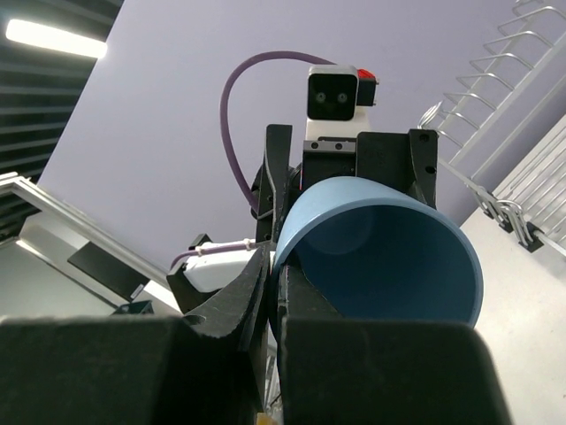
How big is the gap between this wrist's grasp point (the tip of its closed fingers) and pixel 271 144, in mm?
141

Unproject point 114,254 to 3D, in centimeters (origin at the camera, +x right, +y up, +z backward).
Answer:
(-43.6, -10.9, -86.1)

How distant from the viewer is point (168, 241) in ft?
2.850

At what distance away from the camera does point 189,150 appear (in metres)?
0.794

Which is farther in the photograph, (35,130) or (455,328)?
(35,130)

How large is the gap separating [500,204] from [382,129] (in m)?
0.329

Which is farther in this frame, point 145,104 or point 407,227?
point 145,104

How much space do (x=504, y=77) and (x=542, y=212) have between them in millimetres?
297

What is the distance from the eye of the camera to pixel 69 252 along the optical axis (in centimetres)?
299.1

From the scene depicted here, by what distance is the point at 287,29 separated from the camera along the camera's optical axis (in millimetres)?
699

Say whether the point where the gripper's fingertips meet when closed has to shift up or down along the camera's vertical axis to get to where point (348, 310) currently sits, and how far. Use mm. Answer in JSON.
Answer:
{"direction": "down", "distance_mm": 30}

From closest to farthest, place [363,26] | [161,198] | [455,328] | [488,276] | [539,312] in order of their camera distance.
1. [455,328]
2. [539,312]
3. [488,276]
4. [363,26]
5. [161,198]

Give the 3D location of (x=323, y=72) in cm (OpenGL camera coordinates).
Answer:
(2.7, 11.2, -28.1)

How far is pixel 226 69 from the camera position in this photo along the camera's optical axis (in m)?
0.733

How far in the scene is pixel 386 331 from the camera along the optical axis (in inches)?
1.30

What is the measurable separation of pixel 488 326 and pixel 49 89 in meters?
3.048

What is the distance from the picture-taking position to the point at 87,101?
2.571 feet

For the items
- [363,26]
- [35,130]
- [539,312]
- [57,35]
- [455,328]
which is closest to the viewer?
[455,328]

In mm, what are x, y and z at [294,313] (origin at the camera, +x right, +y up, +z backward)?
(1, -23, -77)

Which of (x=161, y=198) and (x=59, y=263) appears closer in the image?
(x=161, y=198)

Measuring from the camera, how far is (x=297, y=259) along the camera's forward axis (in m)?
0.121

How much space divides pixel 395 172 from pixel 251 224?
0.579 m

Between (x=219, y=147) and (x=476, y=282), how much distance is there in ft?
2.355

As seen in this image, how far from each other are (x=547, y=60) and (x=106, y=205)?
35.35 inches

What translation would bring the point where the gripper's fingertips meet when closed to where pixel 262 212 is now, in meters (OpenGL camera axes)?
(-0.016, 0.017, -0.128)

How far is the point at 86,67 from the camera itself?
2.704 m

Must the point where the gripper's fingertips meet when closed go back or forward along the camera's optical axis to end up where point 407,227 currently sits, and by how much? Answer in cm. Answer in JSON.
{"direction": "forward", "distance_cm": 2.1}
